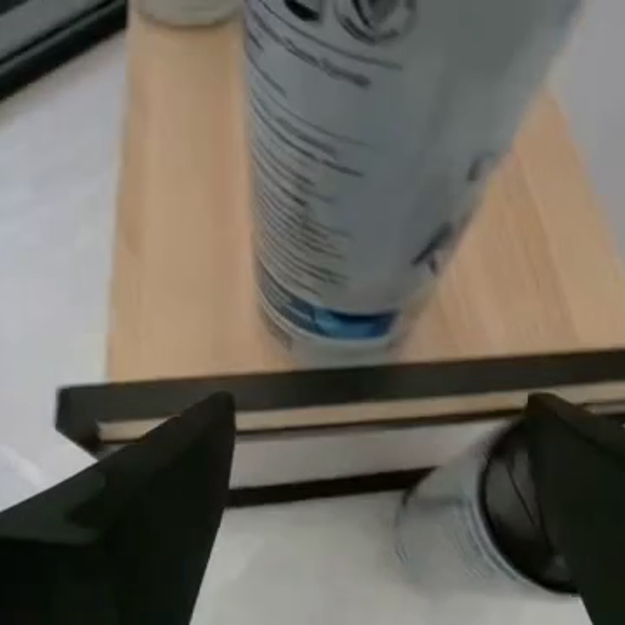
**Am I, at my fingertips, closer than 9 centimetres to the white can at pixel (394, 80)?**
yes

